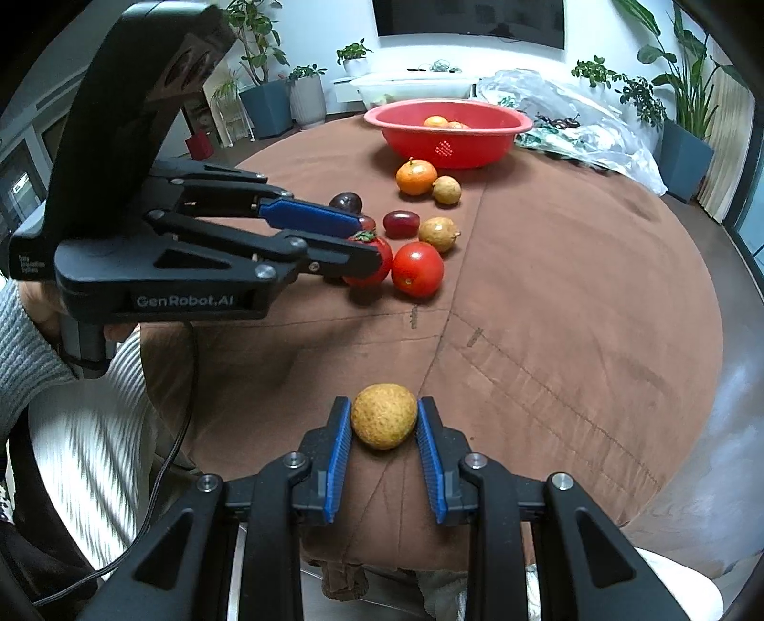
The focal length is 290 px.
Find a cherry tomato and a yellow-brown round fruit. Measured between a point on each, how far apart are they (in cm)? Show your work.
Cherry tomato: at (418, 263), depth ≈ 15.9 cm
Yellow-brown round fruit: at (383, 414), depth ≈ 10.8 cm
Offset across the image ≈ 7.2 cm
Depth offset = 15.9 - 10.8 = 5.1 cm
Straight-line distance = √(offset across the image² + depth offset²) = √(7.2² + 5.1²) = 8.8 cm
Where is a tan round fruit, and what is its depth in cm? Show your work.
Pixel: (439, 231)
Edges: (423, 222), (455, 242)
Span in the image = √((455 - 423)² + (242 - 222)²) = 38 px
True span ≈ 2.5 cm
Depth = focal length × true span / span in the image = 290 × 2.5 / 38 = 19.1 cm
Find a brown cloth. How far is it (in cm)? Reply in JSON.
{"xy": [568, 339], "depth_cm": 14.7}
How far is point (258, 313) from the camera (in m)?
0.098
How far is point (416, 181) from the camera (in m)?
0.230
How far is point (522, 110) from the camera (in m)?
0.303
